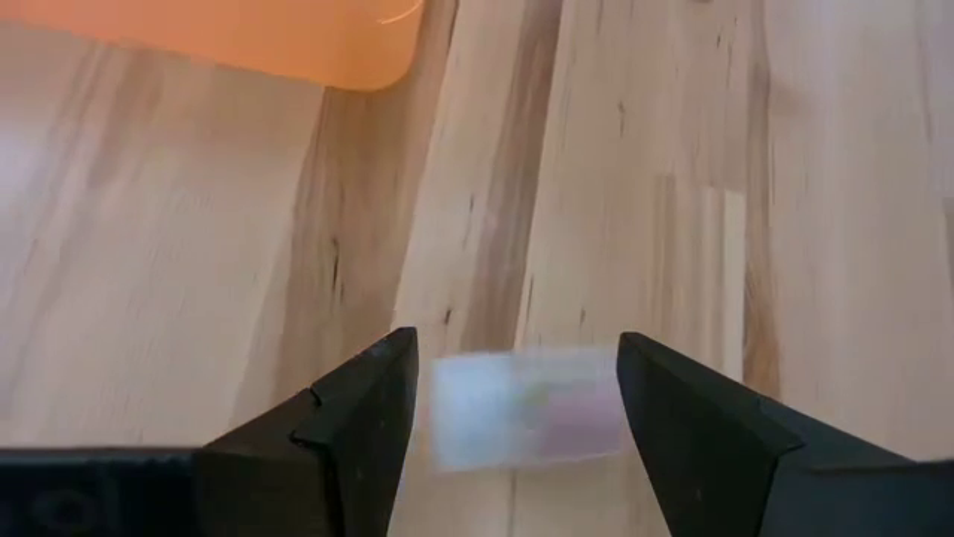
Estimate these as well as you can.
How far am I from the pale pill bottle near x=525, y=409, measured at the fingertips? The pale pill bottle near x=525, y=409 is 6.9 centimeters away.
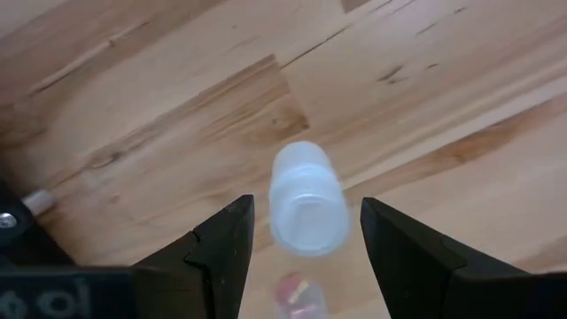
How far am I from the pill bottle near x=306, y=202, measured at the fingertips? The pill bottle near x=306, y=202 is 0.4 centimeters away.
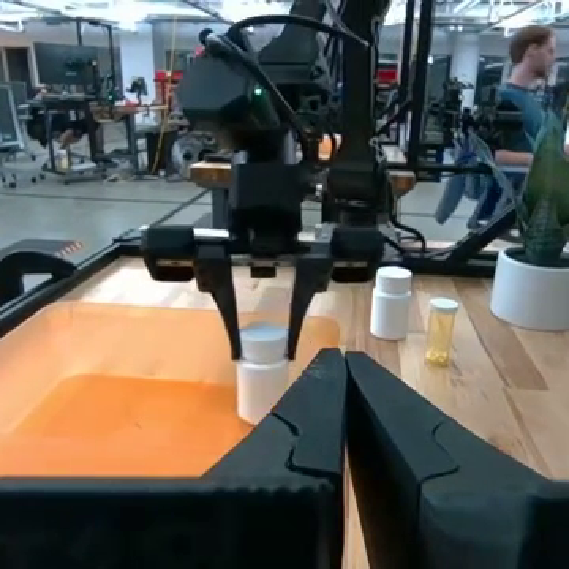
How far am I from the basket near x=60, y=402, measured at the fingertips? The basket near x=60, y=402 is 38.8 centimeters away.
